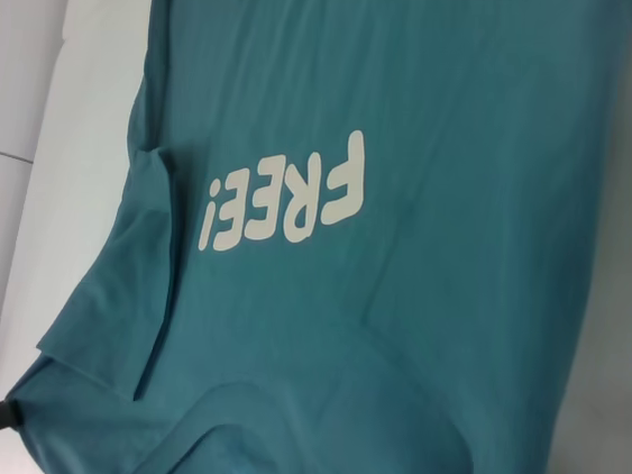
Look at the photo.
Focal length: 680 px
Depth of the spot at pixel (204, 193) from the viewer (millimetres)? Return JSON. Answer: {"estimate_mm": 493}
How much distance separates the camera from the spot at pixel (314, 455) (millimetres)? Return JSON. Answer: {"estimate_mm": 315}
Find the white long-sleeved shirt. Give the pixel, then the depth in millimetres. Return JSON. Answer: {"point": null, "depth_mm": null}
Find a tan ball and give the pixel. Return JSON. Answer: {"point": null}
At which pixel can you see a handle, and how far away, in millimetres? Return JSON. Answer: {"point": null, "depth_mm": null}
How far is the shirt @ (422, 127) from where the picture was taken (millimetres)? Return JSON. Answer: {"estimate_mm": 323}
